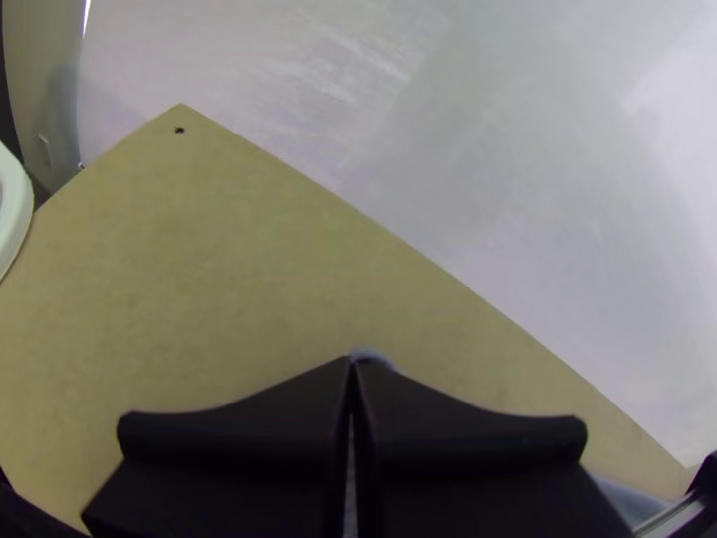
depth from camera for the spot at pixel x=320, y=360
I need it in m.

Approximately 0.17 meters.

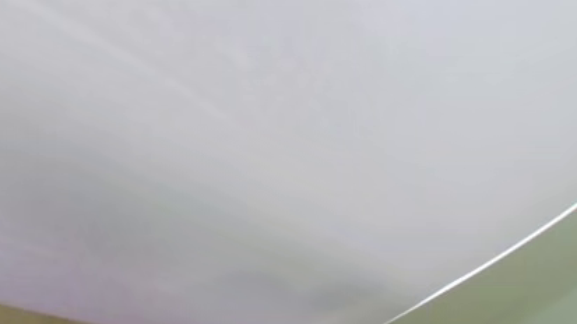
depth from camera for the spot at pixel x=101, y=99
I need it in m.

Approximately 0.42 meters.

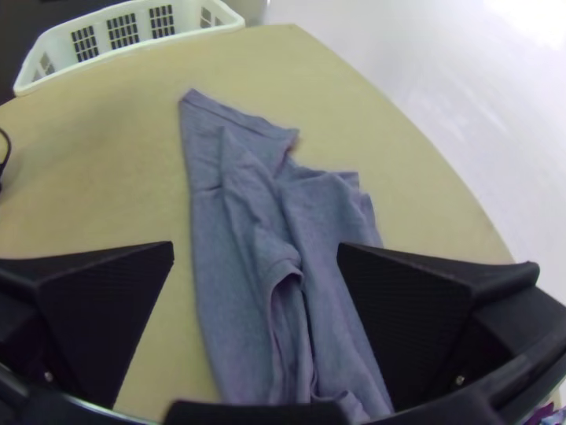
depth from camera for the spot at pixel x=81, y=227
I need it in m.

Approximately 0.23 meters.

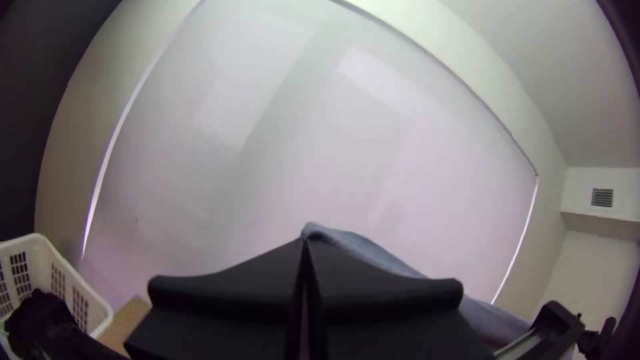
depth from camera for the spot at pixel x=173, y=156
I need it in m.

Approximately 0.64 meters.

